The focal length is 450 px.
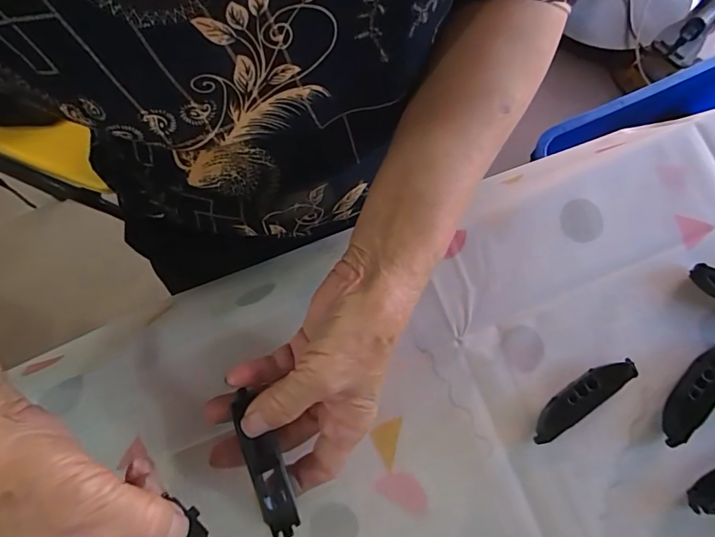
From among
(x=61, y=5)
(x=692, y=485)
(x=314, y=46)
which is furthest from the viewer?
(x=692, y=485)

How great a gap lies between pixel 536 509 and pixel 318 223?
0.273 m

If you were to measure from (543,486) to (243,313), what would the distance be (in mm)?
236

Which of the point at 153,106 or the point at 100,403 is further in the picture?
the point at 100,403

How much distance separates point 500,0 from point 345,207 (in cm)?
20.0

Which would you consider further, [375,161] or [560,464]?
[375,161]

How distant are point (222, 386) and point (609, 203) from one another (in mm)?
308

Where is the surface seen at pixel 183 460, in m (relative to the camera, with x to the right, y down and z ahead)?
(-0.115, 0.127, 0.313)

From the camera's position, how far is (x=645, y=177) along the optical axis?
1.048 feet

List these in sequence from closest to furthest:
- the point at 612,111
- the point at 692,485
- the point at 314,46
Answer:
the point at 314,46
the point at 692,485
the point at 612,111

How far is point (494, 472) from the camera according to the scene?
0.298m

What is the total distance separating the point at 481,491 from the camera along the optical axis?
297 millimetres

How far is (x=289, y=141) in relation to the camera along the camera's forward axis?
0.973 ft

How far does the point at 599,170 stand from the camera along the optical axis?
333 millimetres

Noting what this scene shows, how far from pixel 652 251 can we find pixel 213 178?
0.317 m

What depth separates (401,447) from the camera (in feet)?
1.004

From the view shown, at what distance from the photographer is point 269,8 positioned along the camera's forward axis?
214 millimetres

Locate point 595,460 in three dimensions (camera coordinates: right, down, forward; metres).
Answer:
(0.158, 0.127, 0.293)

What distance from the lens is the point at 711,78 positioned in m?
0.606

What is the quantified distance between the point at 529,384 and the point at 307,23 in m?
0.263

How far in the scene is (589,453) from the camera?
0.963 feet

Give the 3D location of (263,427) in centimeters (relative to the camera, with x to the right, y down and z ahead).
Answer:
(-5.1, 8.7, 25.3)
